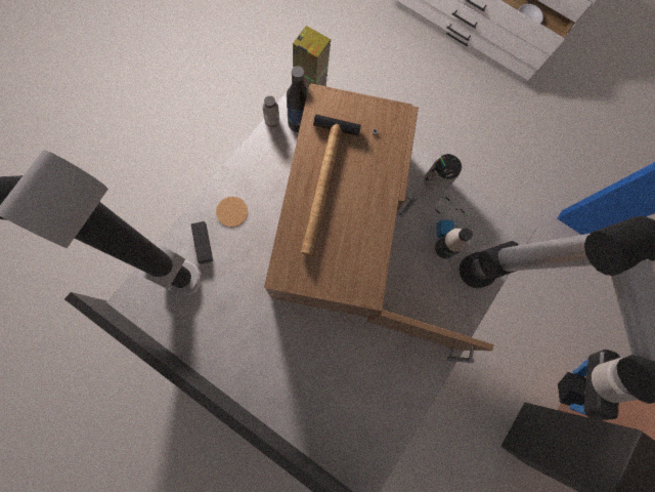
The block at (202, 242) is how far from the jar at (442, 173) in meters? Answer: The block at (202, 242) lies at a distance from the jar at (442, 173) of about 0.646 m.
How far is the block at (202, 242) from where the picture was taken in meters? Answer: Judging by eye, the block at (202, 242) is 1.071 m from the camera.
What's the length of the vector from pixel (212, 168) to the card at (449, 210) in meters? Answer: Between pixel (212, 168) and the card at (449, 210), the distance is 1.340 m.
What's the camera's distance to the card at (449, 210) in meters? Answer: The card at (449, 210) is at a depth of 1.167 m.
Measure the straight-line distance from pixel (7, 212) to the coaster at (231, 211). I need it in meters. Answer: In the real scene, pixel (7, 212) and the coaster at (231, 211) are separated by 0.741 m, point to point.
